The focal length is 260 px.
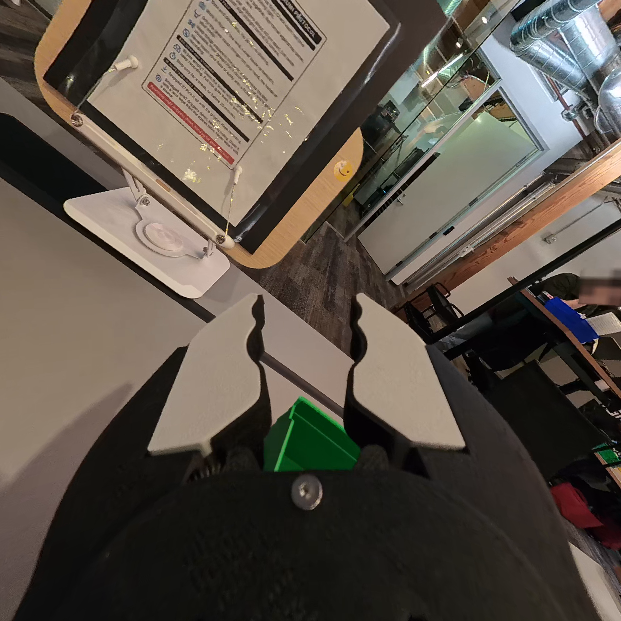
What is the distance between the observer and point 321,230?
354.1 centimetres

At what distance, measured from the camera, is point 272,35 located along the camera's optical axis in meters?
0.288

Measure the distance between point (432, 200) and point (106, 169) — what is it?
431.6 cm

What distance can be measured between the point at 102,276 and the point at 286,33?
0.368 m

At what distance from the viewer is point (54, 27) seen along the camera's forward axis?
27.7cm

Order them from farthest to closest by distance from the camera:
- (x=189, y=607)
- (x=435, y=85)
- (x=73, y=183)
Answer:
(x=435, y=85)
(x=73, y=183)
(x=189, y=607)

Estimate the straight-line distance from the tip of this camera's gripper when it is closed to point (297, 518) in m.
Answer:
0.108

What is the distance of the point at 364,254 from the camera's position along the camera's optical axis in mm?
4325

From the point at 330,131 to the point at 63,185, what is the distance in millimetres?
407

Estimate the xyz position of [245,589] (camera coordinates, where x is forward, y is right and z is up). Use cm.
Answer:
(3.9, -1.0, -4.2)

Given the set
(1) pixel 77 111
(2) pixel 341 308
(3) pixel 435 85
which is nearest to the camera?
(1) pixel 77 111

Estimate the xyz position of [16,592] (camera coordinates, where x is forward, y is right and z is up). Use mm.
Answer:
(179, -202, -193)

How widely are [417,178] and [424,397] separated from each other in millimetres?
4823

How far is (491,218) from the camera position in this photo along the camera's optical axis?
13.170 ft

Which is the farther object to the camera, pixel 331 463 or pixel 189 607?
pixel 331 463

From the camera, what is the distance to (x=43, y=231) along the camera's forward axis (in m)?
0.333

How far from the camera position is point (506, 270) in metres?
4.488

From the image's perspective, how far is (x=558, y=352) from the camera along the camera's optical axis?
1811 mm

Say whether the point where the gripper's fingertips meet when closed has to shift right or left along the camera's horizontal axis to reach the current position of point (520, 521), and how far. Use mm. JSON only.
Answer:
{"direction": "right", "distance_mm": 41}

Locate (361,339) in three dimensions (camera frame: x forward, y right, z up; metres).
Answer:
(0.097, 0.019, -0.011)

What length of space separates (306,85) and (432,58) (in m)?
5.008

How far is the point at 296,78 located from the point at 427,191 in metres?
4.364

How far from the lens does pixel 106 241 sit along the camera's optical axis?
0.379 m

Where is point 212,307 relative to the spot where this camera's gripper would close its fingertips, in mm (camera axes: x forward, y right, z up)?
(303, -167, -2)

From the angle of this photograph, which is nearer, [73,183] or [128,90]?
[128,90]

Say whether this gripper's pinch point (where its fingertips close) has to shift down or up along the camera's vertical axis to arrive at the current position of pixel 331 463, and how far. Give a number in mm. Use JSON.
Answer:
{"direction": "down", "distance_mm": 218}

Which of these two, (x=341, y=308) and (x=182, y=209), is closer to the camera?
(x=182, y=209)
